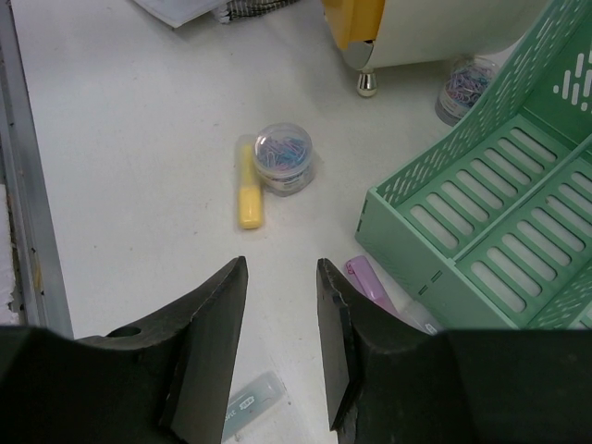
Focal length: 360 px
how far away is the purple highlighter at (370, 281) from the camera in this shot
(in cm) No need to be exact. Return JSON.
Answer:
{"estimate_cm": 33}
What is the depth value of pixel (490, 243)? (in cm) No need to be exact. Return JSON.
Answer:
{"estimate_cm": 35}
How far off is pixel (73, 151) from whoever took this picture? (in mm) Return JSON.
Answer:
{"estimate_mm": 422}
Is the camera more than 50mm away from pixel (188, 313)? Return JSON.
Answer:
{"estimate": true}
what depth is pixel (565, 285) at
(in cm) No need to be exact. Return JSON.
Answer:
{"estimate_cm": 33}
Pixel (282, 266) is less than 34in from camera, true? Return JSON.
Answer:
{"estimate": true}
